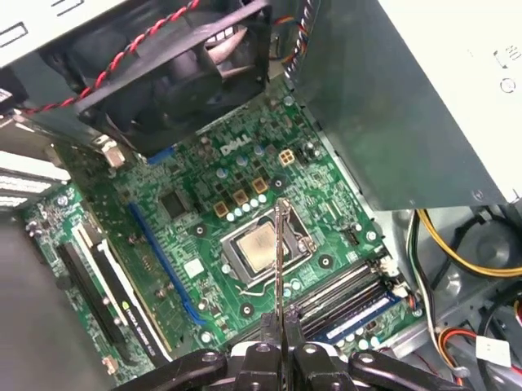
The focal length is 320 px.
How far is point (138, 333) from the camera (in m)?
0.190
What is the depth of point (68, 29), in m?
0.112
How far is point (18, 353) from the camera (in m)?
0.197
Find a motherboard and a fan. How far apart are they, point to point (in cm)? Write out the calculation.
Motherboard: at (169, 234), depth: about 26.4 cm
Fan: at (200, 68), depth: about 15.8 cm
Difference across the image: about 10.3 cm
Depth difference = 26.4 - 15.8 = 10.6 cm
Distance = sqrt(difference across the image^2 + depth difference^2) = sqrt(10.3^2 + 10.6^2) = 14.8 cm
